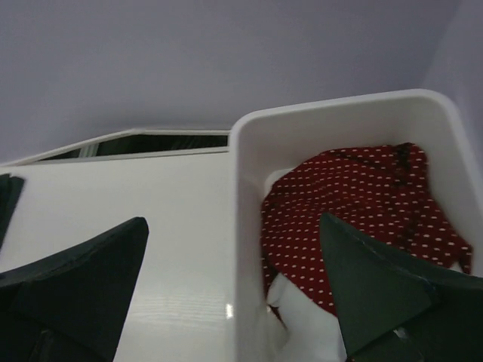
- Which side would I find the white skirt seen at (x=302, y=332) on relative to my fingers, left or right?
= right
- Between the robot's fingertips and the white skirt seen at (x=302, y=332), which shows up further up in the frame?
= the robot's fingertips
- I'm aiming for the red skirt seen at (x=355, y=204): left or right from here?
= right
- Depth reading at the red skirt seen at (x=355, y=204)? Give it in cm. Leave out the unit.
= 42.7
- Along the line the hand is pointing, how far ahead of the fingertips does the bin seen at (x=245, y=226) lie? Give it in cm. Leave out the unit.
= 12.5
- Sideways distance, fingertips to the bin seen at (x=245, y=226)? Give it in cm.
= right: 0.9
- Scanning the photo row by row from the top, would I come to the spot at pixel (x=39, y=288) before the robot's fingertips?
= no
